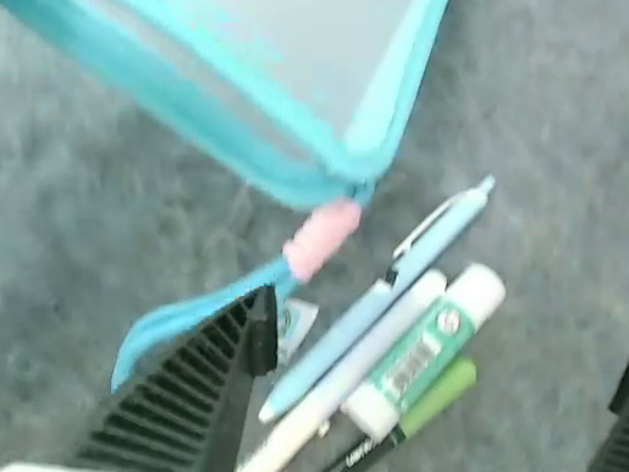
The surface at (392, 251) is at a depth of 24.4 cm.
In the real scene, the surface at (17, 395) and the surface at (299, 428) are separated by 10.8 cm, point to point.
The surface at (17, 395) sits 21.5 cm from the camera.
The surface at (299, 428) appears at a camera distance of 21.6 cm.
